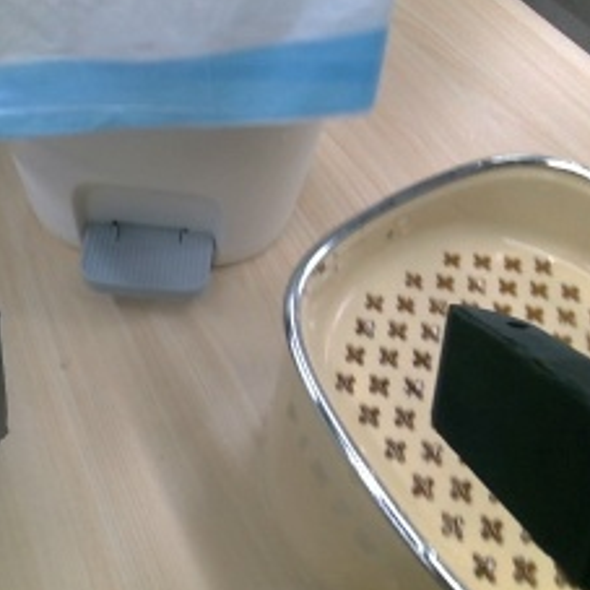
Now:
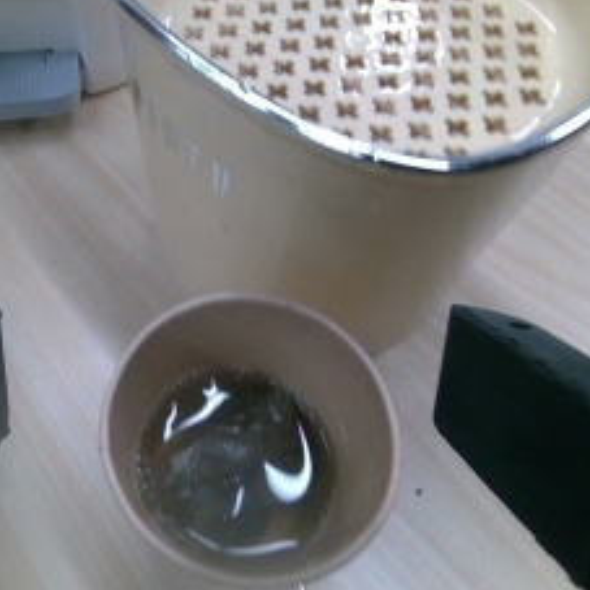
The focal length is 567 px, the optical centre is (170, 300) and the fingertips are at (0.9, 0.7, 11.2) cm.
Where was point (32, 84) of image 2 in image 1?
[165, 268]
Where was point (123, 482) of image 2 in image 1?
out of view
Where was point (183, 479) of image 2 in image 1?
out of view
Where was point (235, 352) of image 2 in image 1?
out of view
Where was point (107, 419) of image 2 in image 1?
out of view
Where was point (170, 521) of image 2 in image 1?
out of view
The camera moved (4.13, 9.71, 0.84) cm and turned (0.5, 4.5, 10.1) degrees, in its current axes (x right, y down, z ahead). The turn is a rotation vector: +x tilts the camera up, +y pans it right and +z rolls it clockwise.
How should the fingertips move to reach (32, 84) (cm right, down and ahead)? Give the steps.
Match in image 1: (165, 268)
Lens distortion: small
With the camera's turn undone = (165, 268) rotated by (-0.5, -4.5, -10.1) degrees = (115, 278)
Disparity in y = 278 - 84 = 194 px
Pixels from centre = 278 - 300 = -22 px
Depth = (focal length × move down - pixels from centre × move ahead) / disparity = (567 × 9.71 - (-22) × 0.84) / 194 = (5505.57 - (-18.48)) / 194 = 5524.05 / 194 = 28.5 cm
Right of the camera = (x - centre x) × depth / focal length = (32 - 170) × 28.5 / 567 = -6.9 cm
Down from the camera = (y - centre y) × depth / focal length = (84 - 300) × 28.5 / 567 = -10.9 cm
From the fingertips = (right, down, depth) - fingertips = (-6.9, -10.9, 28.5) - (0.9, 0.7, 11.2) = (-7.8, -11.6, 17.3) cm
Between the fingers? no
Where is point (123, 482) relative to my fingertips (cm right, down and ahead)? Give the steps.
Match in image 1: out of view, so can't triangulate
Depth by eye ≈ 14.3 cm
Right of the camera = (x - centre x) × depth / focal length = (123 - 170) × 14.3 / 567 = -1.2 cm
Down from the camera = (y - centre y) × depth / focal length = (482 - 300) × 14.3 / 567 = 4.6 cm
From the fingertips = (right, down, depth) - fingertips = (-1.2, 4.6, 14.3) - (0.9, 0.7, 11.2) = (-2.1, 3.9, 3.1) cm
Between the fingers? no
